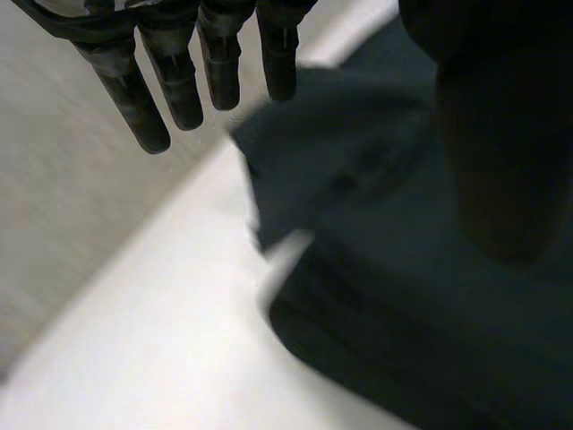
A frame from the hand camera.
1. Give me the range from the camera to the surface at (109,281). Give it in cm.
63.0 centimeters.
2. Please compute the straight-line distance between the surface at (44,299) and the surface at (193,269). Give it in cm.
Best guess: 40.9 centimeters.
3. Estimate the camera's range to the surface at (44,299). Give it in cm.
Roughly 66.0 centimeters from the viewpoint.
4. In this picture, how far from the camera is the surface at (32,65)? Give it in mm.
Close to 588 millimeters.
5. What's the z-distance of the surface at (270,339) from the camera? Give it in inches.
Its depth is about 11.5 inches.
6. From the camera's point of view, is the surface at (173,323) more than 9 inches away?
yes
